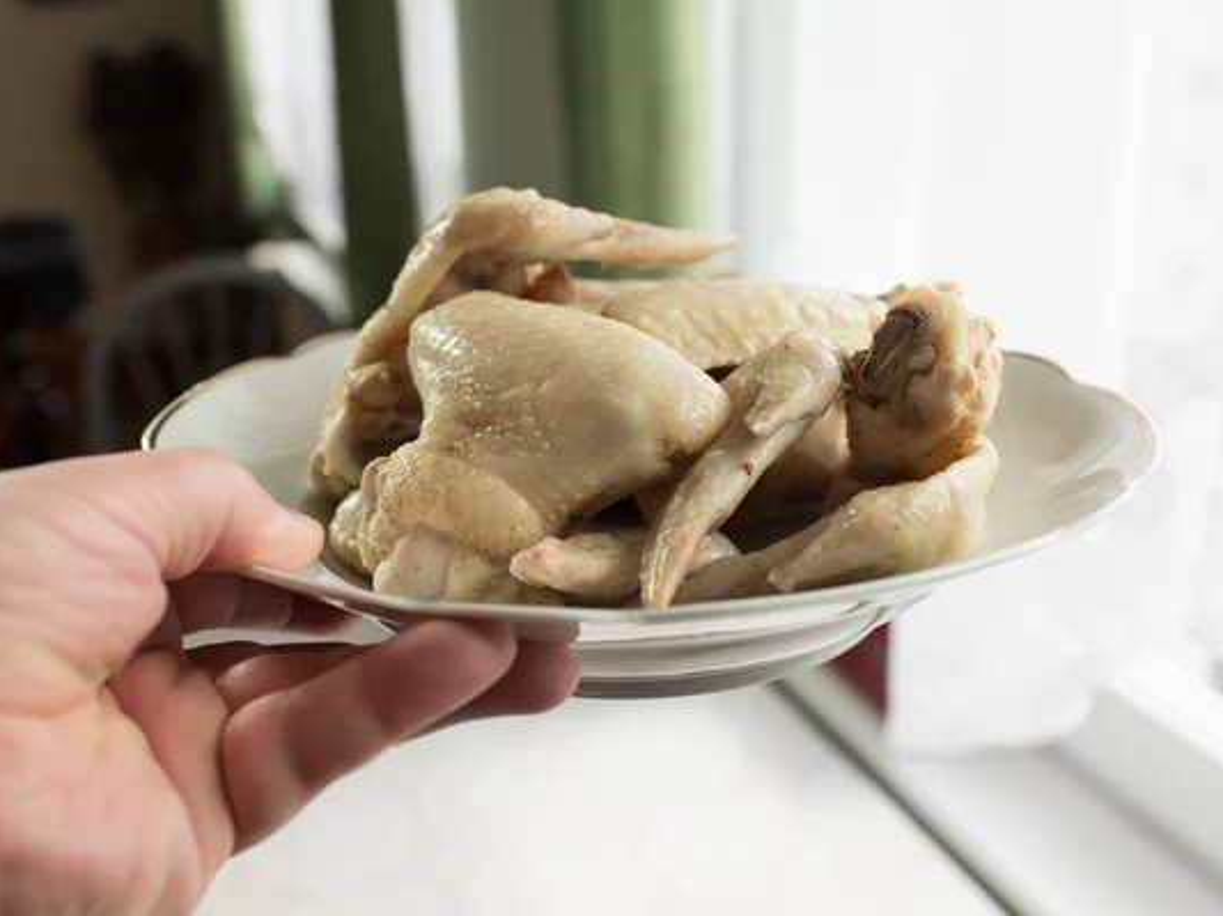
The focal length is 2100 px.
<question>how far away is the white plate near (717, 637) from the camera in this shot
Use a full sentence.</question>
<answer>In camera coordinates, the white plate near (717, 637) has a depth of 435 millimetres.</answer>
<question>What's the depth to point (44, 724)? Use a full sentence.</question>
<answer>The depth of point (44, 724) is 474 millimetres.</answer>
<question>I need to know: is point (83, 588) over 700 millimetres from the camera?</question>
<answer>No</answer>
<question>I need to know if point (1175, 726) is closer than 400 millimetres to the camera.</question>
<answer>No</answer>
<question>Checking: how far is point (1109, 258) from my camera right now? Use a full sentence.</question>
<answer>Seen from the camera, point (1109, 258) lies at a depth of 610 millimetres.</answer>
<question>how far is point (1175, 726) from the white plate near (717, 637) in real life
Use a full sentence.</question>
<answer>The 3D distance between the white plate near (717, 637) and point (1175, 726) comes to 273 millimetres.</answer>
